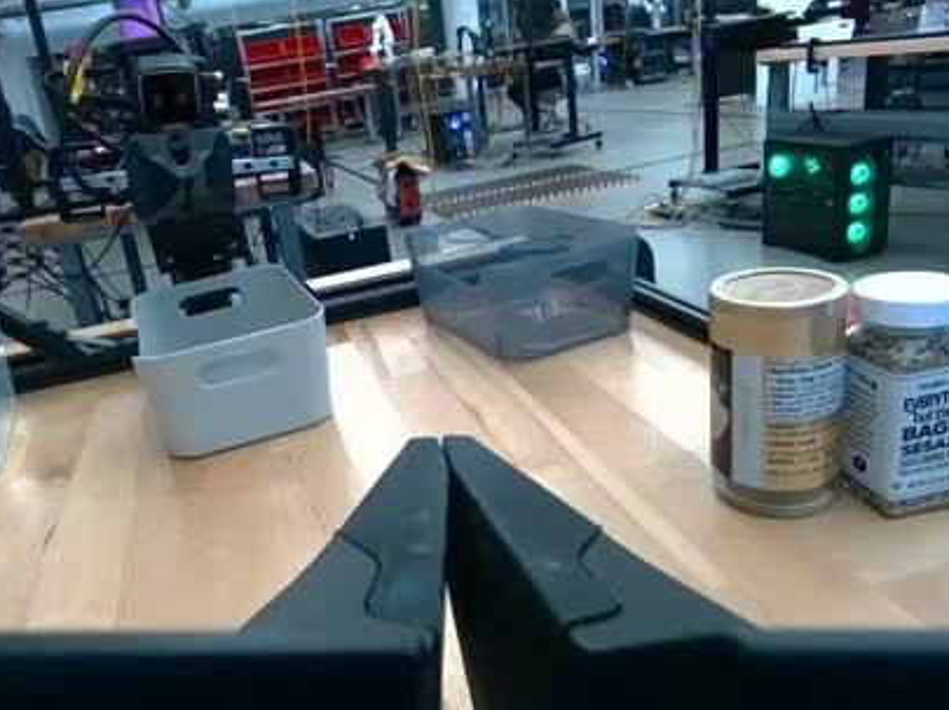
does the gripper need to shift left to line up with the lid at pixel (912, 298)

No.

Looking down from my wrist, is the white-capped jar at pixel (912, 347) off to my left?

No.

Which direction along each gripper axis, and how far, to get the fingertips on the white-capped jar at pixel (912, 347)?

Right by 229 mm, then down by 61 mm, then forward by 216 mm.

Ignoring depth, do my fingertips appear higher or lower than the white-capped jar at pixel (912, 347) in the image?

Lower.

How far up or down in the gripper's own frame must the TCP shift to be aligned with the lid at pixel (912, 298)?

Down by 38 mm.

